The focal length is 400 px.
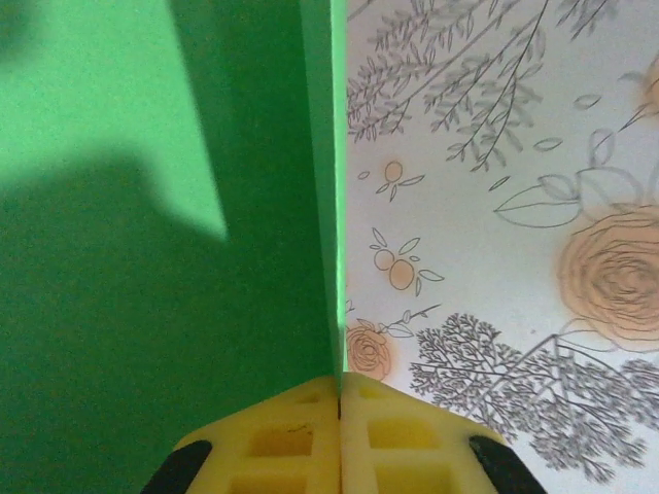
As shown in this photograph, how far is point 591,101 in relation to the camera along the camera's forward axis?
0.120m

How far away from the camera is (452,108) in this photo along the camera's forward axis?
5.78 inches

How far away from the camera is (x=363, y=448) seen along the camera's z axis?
0.061m

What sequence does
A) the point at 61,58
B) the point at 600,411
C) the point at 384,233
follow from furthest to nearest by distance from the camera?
the point at 384,233
the point at 600,411
the point at 61,58

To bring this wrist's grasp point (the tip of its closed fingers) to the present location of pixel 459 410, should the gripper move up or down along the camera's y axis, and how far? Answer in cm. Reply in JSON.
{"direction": "down", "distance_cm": 2.9}

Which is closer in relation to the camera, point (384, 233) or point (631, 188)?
point (631, 188)

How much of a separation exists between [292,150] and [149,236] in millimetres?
49

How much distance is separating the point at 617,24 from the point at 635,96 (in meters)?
0.022

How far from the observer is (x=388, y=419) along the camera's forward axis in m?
0.071

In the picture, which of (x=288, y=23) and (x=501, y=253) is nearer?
(x=288, y=23)

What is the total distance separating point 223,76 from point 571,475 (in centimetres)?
16.8

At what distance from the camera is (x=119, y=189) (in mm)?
113

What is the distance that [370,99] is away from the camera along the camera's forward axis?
0.168m

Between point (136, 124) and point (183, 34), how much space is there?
28mm

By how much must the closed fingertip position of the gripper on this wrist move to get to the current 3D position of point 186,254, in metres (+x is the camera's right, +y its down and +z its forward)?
(-0.045, -0.032, 0.024)

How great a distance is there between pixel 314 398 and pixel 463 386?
95 mm

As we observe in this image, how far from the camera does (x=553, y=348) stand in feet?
0.435

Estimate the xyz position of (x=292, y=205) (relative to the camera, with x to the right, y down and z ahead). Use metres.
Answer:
(-0.012, -0.013, 0.124)

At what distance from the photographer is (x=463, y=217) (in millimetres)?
148

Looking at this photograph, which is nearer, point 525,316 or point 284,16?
point 284,16

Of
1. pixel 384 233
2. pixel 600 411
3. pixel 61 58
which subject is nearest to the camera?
pixel 61 58

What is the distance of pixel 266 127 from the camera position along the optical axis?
0.390ft

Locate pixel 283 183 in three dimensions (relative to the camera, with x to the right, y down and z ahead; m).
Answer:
(-0.015, -0.019, 0.122)

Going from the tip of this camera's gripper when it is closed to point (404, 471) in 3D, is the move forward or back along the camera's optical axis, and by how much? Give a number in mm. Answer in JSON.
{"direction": "back", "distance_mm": 35}

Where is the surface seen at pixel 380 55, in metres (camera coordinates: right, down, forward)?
(0.019, -0.079, 0.163)

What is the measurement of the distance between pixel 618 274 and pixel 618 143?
0.039 metres

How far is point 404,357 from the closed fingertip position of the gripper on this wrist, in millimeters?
82
